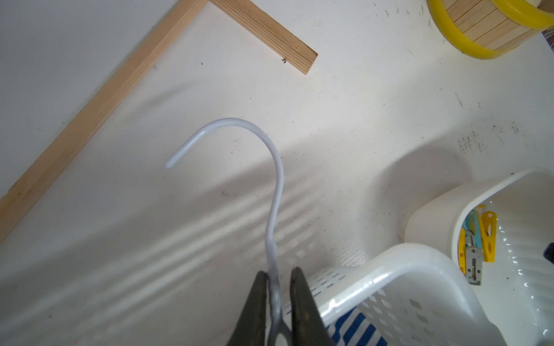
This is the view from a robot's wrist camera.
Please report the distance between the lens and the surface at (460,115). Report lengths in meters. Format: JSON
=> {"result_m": 0.260}
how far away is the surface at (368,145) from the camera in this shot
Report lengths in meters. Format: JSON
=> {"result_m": 0.229}
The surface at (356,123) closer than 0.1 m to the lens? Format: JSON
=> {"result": false}
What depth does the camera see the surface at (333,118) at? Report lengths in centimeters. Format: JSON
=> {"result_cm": 22.5}
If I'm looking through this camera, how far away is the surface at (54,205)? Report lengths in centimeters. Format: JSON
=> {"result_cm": 16.6}
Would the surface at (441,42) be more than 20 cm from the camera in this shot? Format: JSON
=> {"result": true}
